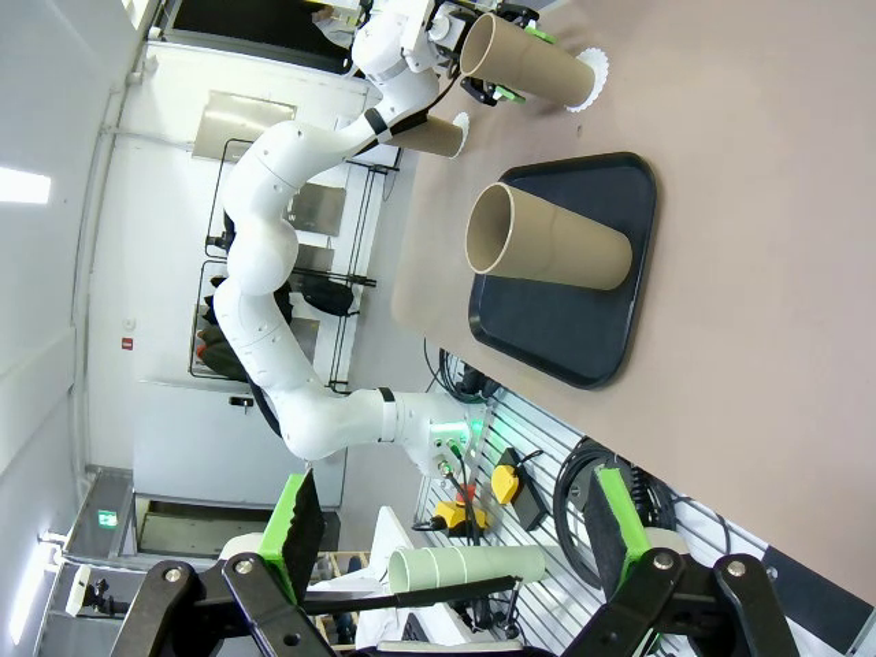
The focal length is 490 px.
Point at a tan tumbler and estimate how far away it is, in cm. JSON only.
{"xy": [522, 236], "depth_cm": 41.4}
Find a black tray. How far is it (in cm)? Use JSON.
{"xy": [570, 331], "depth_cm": 57.0}
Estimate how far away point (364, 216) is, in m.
4.275
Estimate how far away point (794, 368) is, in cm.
31.2
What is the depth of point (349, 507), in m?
4.272
